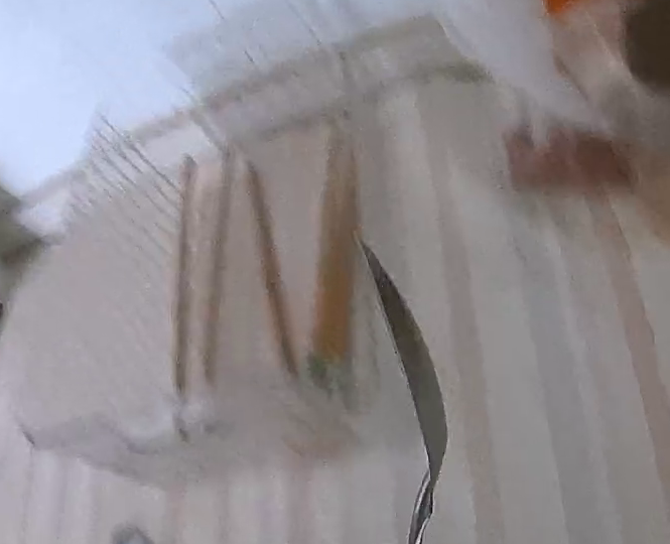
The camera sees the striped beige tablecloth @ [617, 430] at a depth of 25.2 cm.
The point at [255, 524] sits 30.2 cm from the camera.
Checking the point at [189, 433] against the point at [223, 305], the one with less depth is the point at [189, 433].
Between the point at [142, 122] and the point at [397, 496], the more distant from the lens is the point at [142, 122].
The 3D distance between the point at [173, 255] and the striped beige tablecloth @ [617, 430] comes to 32.3 cm.
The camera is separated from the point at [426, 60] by 41.7 cm.
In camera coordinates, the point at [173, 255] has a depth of 44.6 cm.
